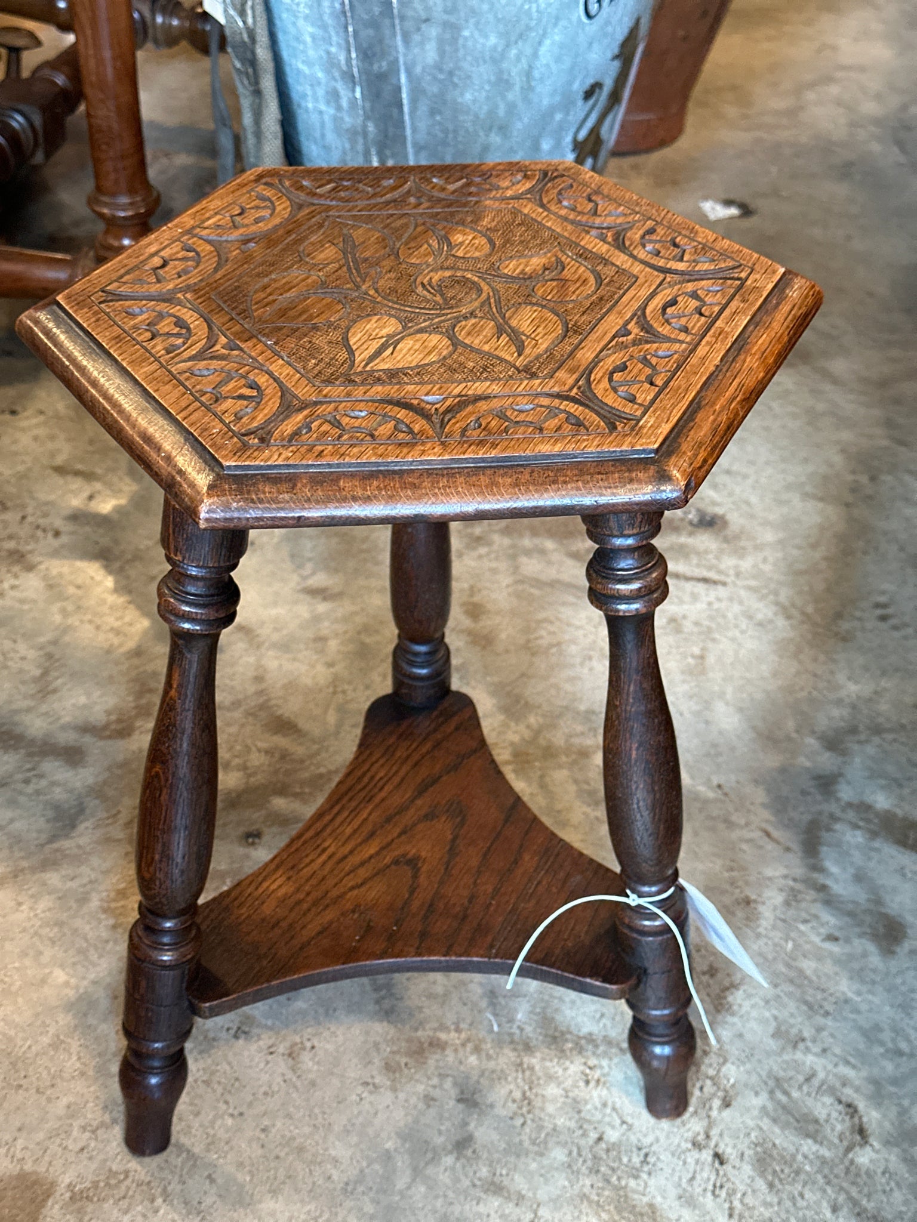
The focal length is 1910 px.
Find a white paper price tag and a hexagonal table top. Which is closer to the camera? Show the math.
White paper price tag: pixel (718, 931), depth ≈ 91.0 cm
Hexagonal table top: pixel (424, 346), depth ≈ 77.0 cm
Compare the depths: 77.0 < 91.0
Closer: hexagonal table top
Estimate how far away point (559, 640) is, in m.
1.222
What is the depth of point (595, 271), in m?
0.827
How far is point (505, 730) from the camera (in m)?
1.150
